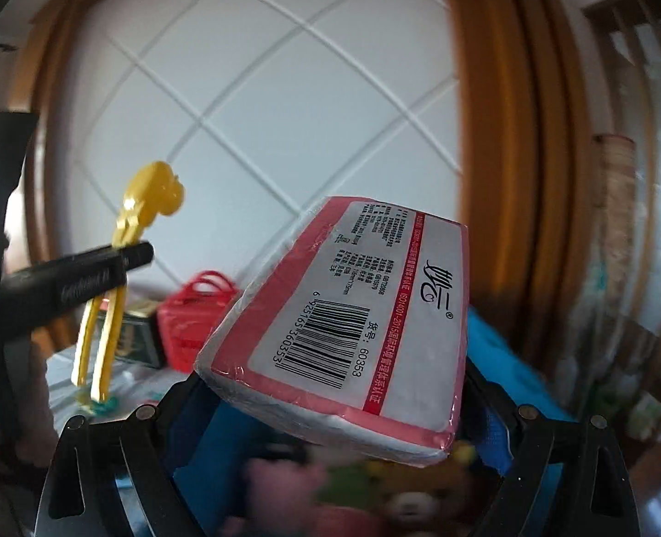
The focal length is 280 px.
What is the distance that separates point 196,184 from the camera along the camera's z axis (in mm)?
691

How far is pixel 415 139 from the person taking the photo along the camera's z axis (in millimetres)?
660

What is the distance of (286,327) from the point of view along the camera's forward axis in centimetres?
8.3

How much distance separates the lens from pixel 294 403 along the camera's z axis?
67 mm

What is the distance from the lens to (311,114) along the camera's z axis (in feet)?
2.119

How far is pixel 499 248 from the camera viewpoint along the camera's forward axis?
27.59 inches

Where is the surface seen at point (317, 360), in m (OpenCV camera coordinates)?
(-0.004, 0.025, 0.076)

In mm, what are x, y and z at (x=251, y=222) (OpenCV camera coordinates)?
(-214, -126, 743)

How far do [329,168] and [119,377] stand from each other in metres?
0.891

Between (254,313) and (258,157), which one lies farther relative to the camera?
(258,157)

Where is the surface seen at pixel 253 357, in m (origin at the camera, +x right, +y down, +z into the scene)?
(-0.022, 0.025, 0.075)

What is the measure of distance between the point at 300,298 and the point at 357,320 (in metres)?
0.020

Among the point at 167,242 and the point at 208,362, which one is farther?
the point at 167,242

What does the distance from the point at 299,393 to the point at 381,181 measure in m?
0.704

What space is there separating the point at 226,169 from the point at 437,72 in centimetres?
62.2

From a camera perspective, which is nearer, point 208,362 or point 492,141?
point 208,362

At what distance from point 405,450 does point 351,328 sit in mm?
39

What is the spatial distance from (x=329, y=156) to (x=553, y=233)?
704 mm

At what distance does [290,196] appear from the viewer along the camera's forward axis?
2.385 feet

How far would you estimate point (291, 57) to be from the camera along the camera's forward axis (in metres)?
0.583

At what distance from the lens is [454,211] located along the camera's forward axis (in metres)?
0.718
